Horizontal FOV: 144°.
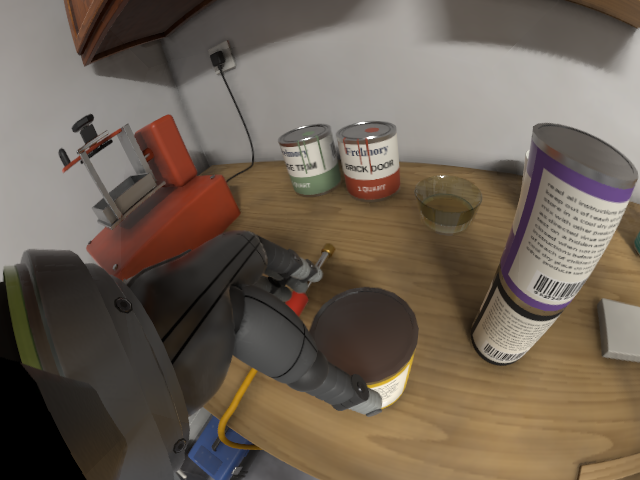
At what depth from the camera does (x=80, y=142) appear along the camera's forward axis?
44.5 centimetres

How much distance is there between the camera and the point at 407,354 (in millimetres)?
141

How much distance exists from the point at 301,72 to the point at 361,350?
1.930ft

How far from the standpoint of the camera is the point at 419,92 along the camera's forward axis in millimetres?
431

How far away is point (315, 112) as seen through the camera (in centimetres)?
57.0

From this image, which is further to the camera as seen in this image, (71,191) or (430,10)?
(71,191)

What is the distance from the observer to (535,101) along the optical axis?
313 millimetres

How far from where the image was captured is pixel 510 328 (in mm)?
159

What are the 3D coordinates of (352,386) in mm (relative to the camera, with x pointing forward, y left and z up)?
(95, -14, -62)

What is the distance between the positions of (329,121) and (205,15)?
19.24 inches

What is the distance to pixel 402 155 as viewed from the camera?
55.0cm

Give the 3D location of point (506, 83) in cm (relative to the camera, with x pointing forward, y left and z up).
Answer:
(32.6, -35.6, 29.8)

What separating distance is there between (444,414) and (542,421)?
0.11 m

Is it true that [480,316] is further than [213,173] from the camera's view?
No

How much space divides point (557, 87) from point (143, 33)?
1.02m

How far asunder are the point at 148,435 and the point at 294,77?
0.65 m

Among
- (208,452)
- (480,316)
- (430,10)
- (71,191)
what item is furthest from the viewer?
(208,452)

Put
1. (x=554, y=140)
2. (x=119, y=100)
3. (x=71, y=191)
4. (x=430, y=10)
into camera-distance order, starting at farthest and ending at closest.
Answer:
1. (x=119, y=100)
2. (x=71, y=191)
3. (x=430, y=10)
4. (x=554, y=140)

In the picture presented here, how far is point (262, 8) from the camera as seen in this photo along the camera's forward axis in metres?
0.41

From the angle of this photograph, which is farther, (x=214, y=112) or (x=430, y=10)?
(x=214, y=112)

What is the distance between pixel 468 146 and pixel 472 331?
0.41 metres

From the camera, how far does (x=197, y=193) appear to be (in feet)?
1.44

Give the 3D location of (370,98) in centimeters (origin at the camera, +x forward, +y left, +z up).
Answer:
(48.8, -11.0, 30.9)
